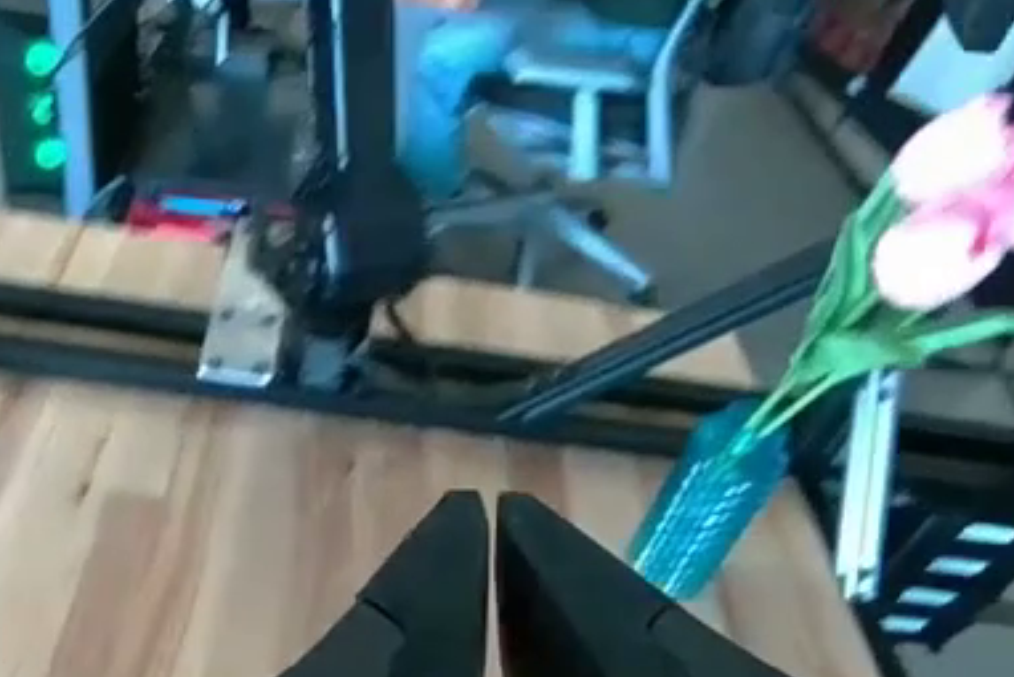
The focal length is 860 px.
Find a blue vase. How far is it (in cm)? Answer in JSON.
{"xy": [720, 484], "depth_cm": 48.3}
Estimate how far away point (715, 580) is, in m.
0.560
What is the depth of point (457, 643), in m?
0.066
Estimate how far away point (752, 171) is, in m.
3.182
